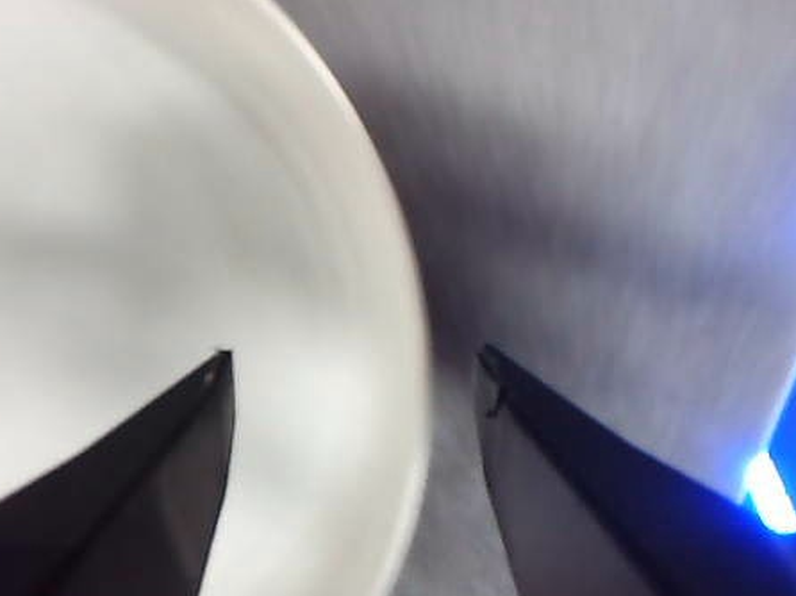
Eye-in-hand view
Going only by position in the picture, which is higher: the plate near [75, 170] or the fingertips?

The plate near [75, 170]

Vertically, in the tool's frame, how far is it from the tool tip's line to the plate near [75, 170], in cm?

1.5 cm up

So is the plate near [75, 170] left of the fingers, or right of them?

Left

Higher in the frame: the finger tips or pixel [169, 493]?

The finger tips

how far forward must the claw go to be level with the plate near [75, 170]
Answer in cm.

6.4 cm

